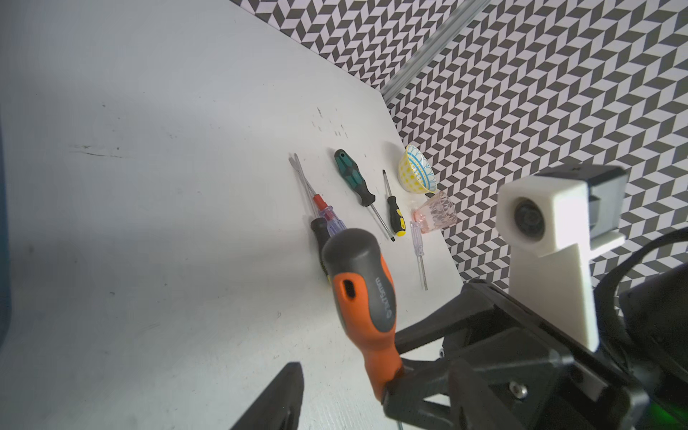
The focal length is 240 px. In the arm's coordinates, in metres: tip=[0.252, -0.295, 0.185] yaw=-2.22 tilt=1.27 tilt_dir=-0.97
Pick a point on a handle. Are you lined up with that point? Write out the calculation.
Handle: pixel (363, 282)
Spot straight below the gripper: (210, 396)
Gap right in the image ~ -0.010 m (measured in the arm's xy plane; from this camera angle, the point appears right of the landing spot)
Gap up in the image ~ 0.025 m
Image right, in the arm's axes = (cos(yaw), sin(yaw)) = (cos(-2.22), sin(-2.22)) = (-0.605, -0.797)
Image up, in the arm's axes = (-sin(yaw), cos(yaw)) = (0.797, -0.605)
Move = gap right * image right + gap up * image up = -0.010 * (-0.605, -0.797) + 0.025 * (0.797, -0.605) = (0.026, -0.007) m
New position = tip + move = (0.252, -0.295) + (0.026, -0.007) = (0.278, -0.302) m
Length of the move = sqrt(0.026**2 + (-0.007)**2) = 0.027 m
Lined up (within 0.02 m)? 0.027 >= 0.02, so no
